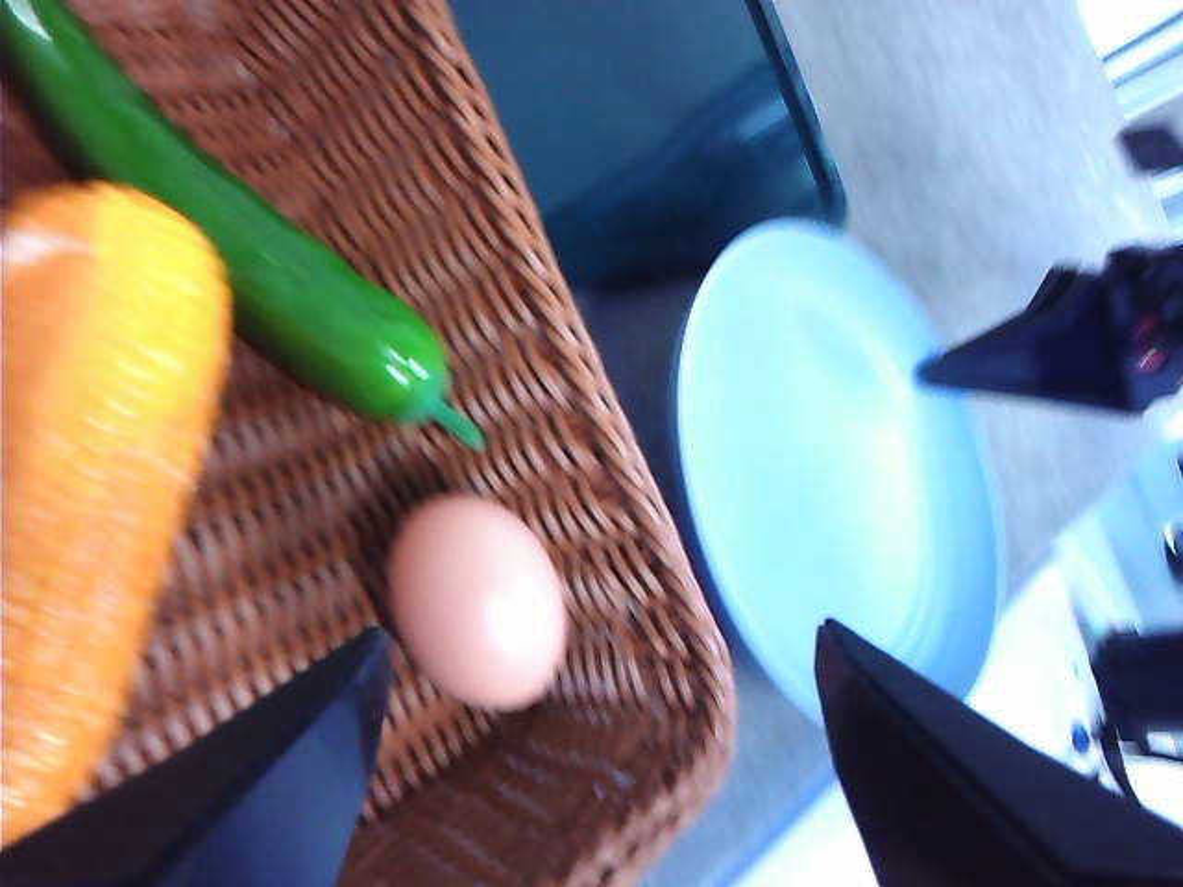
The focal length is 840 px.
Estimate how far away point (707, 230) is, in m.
0.377
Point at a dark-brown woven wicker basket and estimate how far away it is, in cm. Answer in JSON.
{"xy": [346, 106], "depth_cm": 24.7}
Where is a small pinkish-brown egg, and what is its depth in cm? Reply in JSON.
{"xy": [477, 610], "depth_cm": 21.1}
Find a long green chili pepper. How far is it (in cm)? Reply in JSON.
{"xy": [309, 313], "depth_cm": 21.2}
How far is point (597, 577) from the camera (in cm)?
24.3
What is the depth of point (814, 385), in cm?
40.4
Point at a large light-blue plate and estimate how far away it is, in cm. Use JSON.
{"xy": [836, 475], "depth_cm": 39.8}
